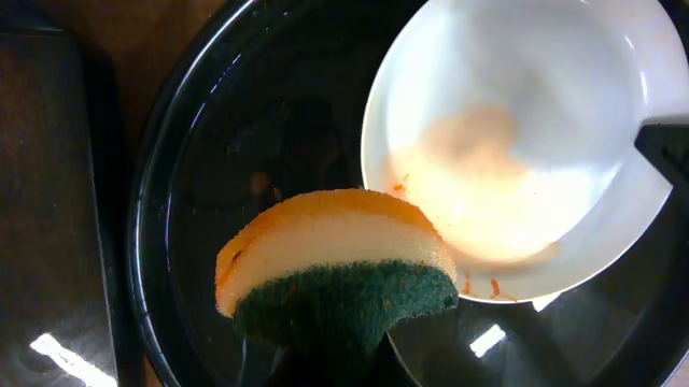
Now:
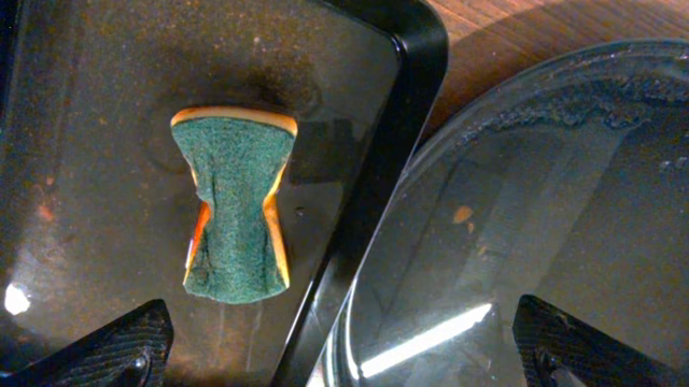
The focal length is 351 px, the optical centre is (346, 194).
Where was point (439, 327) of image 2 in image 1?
hidden
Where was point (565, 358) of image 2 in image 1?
on the gripper
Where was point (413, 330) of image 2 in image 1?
hidden
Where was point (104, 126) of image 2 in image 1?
out of view
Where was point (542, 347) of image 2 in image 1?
on the gripper
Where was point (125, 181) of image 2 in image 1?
out of view
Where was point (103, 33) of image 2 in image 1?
out of view
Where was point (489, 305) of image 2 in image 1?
hidden
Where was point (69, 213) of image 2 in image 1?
out of view
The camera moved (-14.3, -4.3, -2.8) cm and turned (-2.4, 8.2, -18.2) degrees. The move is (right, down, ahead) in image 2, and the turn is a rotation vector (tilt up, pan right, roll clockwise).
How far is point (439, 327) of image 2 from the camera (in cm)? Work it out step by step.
Match in image 1: hidden, so can't triangulate
Depth ≈ 24.6 cm
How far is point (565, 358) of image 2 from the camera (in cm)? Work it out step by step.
Match in image 1: it moves with the camera, so can't triangulate
Depth ≈ 7.2 cm
